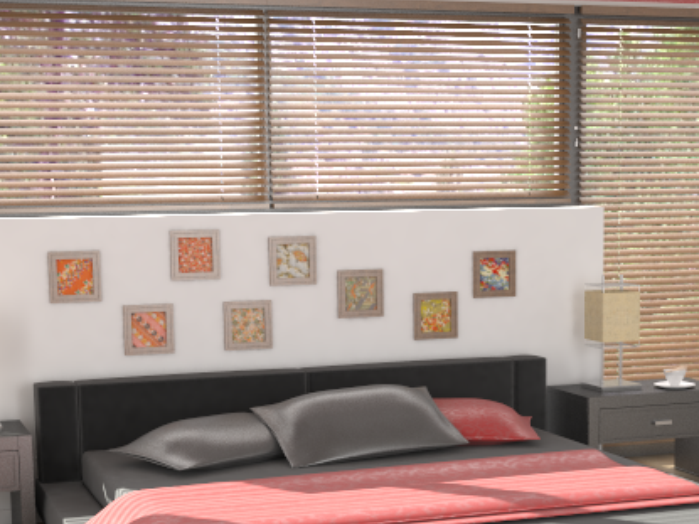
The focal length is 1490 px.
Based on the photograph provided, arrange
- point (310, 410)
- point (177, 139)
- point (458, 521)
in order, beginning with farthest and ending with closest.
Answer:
1. point (177, 139)
2. point (310, 410)
3. point (458, 521)

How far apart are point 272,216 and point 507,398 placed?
1264mm

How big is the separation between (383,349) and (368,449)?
978 mm

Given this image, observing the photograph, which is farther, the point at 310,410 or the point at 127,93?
the point at 127,93

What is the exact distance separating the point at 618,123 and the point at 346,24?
138cm

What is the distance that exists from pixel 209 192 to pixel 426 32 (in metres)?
1.20

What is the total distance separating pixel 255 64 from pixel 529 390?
1.80 m

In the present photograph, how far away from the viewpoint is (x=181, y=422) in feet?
17.9

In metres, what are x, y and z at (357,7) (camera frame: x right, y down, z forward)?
(0.04, -1.08, 6.52)

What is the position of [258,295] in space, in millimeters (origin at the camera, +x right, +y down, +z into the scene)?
(-373, 141, 6167)

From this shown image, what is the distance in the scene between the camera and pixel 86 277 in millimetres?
5937

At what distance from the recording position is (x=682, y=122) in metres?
7.08

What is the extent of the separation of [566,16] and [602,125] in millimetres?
517

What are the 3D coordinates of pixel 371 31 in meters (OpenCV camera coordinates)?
(0.10, -0.99, 6.57)

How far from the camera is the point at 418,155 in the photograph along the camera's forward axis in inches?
262

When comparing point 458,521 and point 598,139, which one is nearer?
point 458,521

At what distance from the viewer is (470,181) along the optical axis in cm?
673

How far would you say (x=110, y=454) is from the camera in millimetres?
5678

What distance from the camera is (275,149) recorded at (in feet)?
21.2

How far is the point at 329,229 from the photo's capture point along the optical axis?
20.5ft

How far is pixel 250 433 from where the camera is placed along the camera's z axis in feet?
17.9

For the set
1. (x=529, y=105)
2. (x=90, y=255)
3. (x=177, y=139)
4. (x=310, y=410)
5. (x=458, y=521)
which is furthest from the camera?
(x=529, y=105)

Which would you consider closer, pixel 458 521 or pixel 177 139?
pixel 458 521
